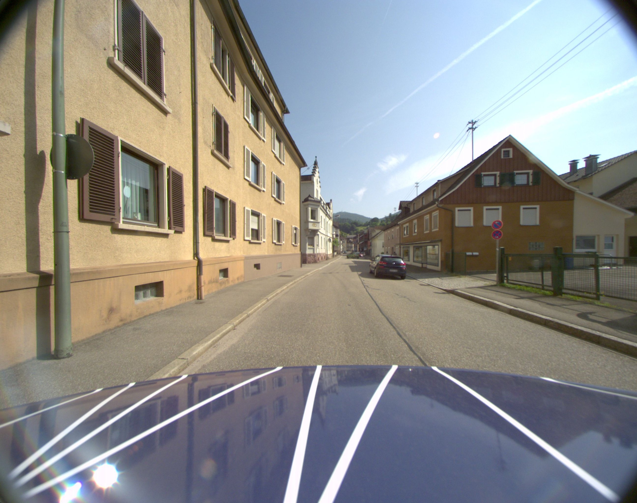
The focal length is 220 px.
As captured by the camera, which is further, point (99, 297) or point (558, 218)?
point (558, 218)

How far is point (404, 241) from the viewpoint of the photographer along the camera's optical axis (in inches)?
1081

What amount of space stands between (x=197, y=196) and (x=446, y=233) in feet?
53.3

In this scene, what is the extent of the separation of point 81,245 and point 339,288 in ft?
26.8

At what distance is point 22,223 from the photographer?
2783mm

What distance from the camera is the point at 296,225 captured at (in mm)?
19585

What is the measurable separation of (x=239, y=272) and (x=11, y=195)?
7.17m

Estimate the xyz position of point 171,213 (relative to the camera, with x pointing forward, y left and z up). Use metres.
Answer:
(5.34, 3.55, 0.98)

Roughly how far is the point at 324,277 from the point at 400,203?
21786 millimetres

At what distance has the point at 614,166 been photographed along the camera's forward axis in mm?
23442

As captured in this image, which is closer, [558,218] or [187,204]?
[187,204]

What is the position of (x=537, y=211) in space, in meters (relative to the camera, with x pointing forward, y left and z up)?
(15.74, -15.31, 3.01)

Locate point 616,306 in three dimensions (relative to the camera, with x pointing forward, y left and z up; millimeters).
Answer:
(6333, -8398, -1496)

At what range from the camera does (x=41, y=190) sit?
2.72 metres

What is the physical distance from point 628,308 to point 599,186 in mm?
28731

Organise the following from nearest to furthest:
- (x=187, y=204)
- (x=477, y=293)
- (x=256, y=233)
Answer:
(x=187, y=204) < (x=477, y=293) < (x=256, y=233)

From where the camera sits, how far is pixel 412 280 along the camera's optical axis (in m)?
13.9

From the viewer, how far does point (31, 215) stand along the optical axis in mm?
2861

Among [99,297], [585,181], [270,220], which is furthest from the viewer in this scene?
[585,181]

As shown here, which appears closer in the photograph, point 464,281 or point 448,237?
point 464,281

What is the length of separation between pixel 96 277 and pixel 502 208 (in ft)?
69.1

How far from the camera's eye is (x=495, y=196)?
52.5 ft

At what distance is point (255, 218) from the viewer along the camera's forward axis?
38.7 feet
